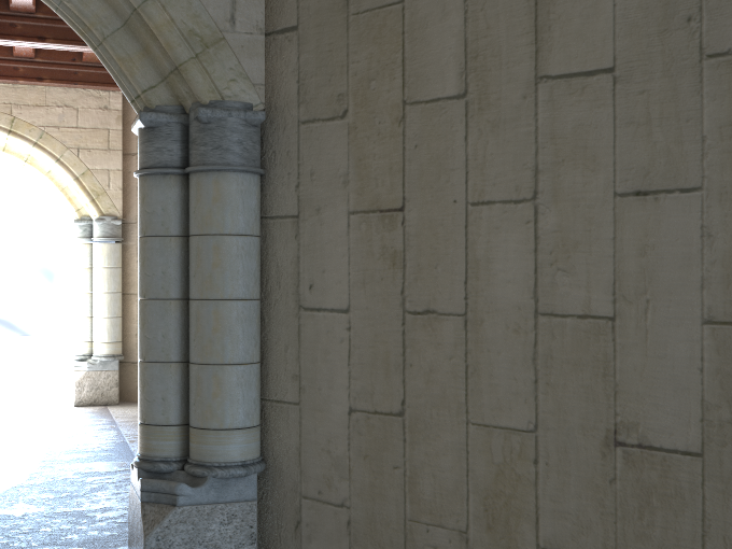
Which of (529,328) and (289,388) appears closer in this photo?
(529,328)

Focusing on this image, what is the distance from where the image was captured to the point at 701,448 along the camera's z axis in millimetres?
2442

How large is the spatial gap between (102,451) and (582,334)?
4.51m

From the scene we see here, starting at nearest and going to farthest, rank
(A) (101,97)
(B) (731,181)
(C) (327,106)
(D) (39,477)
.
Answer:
(B) (731,181) < (C) (327,106) < (D) (39,477) < (A) (101,97)

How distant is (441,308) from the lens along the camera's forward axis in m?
3.02

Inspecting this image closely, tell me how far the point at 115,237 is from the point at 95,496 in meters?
4.33

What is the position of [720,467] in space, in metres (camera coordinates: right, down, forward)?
(0.90, 0.49, 2.41)

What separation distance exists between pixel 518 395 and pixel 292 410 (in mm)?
985

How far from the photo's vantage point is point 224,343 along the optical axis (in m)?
3.40

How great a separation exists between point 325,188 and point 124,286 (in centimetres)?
627

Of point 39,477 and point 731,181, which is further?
point 39,477

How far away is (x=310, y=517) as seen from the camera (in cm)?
340

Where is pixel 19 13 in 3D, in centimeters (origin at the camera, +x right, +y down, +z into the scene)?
(-258, -194, 717)

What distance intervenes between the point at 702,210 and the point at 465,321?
0.81 m

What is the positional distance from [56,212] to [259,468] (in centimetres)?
784

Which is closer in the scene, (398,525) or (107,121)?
(398,525)

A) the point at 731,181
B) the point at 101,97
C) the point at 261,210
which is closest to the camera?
the point at 731,181

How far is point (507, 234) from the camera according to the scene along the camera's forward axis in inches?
112

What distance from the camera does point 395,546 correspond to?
10.3 ft

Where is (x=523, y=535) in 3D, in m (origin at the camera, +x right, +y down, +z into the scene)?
(0.47, 0.77, 2.80)

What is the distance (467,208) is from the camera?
2.95 meters

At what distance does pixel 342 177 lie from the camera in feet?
10.9

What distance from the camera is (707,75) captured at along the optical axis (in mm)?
2448
